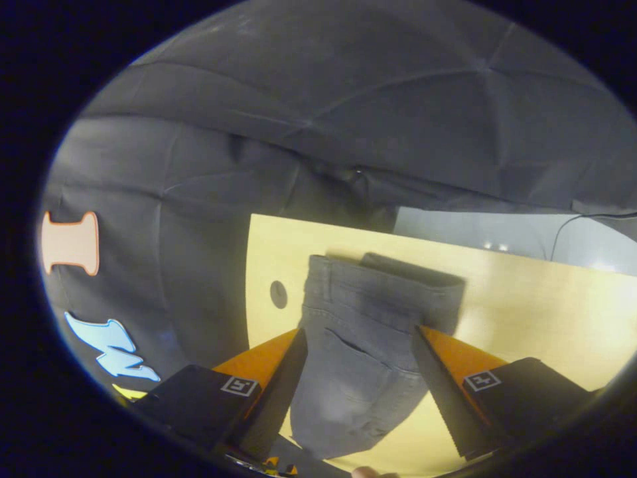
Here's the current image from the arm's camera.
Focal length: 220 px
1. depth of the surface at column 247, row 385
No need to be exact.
It's roughly 3 in from the lens.
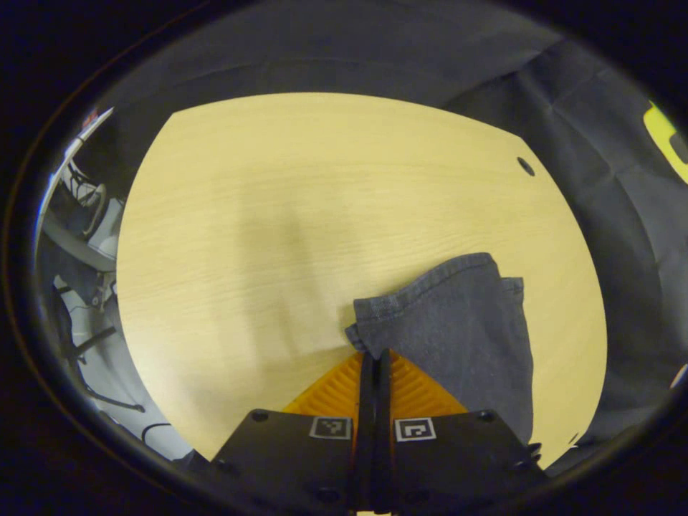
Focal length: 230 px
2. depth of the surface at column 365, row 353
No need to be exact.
It's roughly 5 in from the lens.
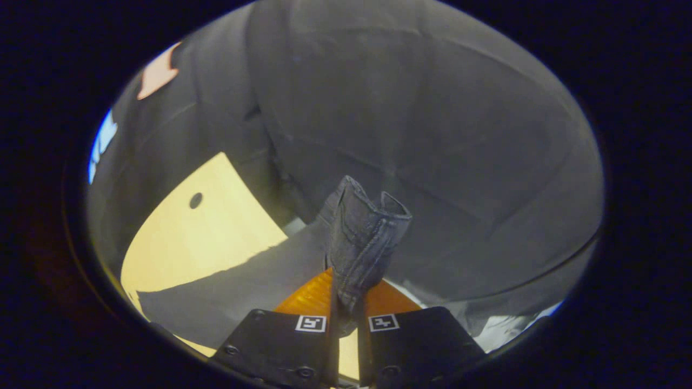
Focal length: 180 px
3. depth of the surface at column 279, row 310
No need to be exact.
It's roughly 3 in from the lens.
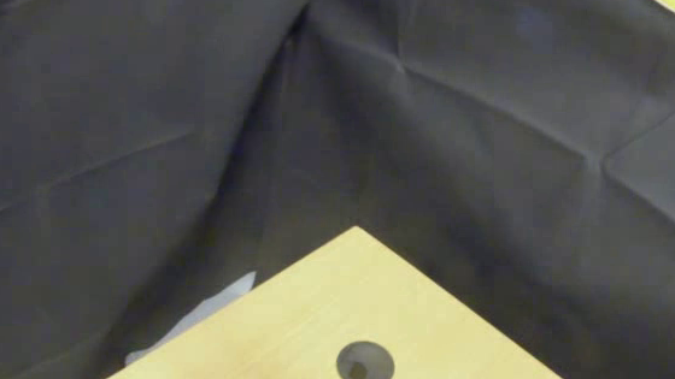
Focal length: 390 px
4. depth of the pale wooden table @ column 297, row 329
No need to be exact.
It's roughly 14 in from the lens.
